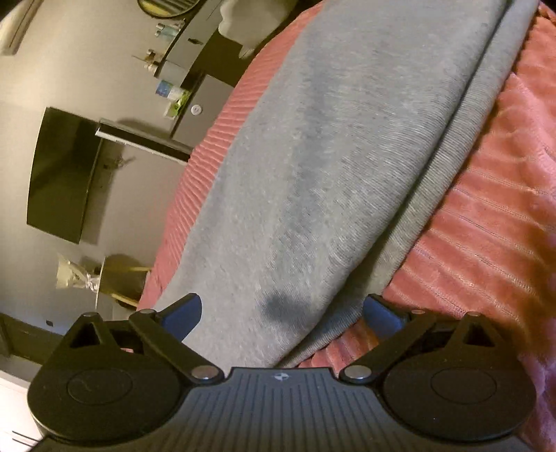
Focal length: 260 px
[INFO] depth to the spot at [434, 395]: 1.7 in
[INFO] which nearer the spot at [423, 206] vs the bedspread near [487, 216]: The bedspread near [487, 216]
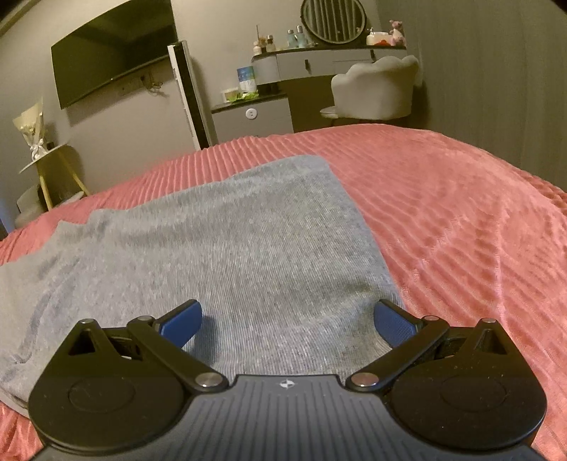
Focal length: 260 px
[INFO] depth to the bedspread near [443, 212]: 8.5 in
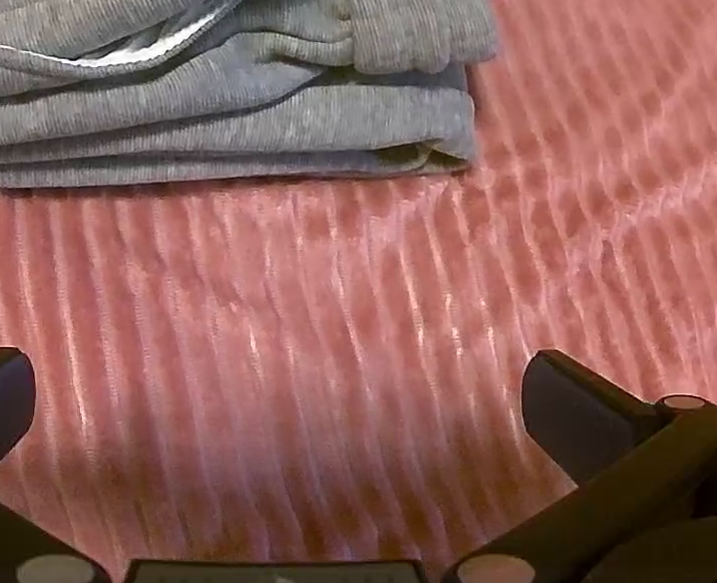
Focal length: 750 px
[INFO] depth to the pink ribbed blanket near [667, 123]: 12.4 in
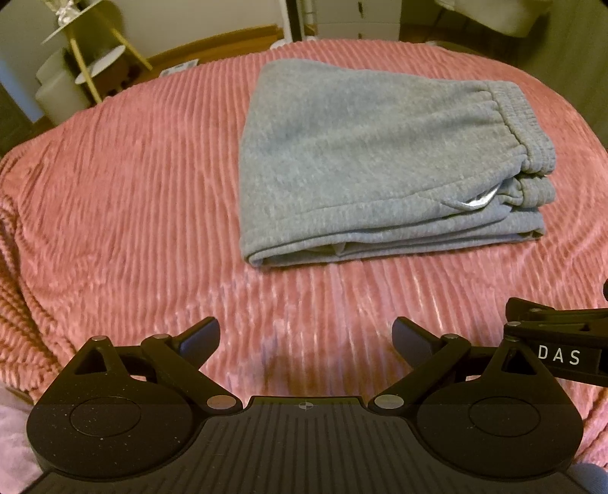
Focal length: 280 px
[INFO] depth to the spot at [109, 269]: 11.2 in
